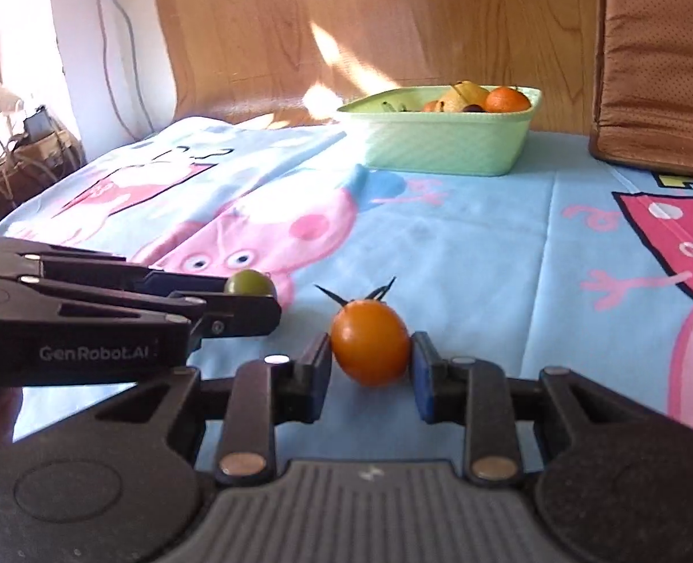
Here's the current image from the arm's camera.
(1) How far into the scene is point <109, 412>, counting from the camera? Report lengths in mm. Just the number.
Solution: 72
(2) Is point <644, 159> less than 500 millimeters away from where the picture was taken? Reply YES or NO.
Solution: YES
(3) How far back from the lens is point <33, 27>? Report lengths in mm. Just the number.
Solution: 585
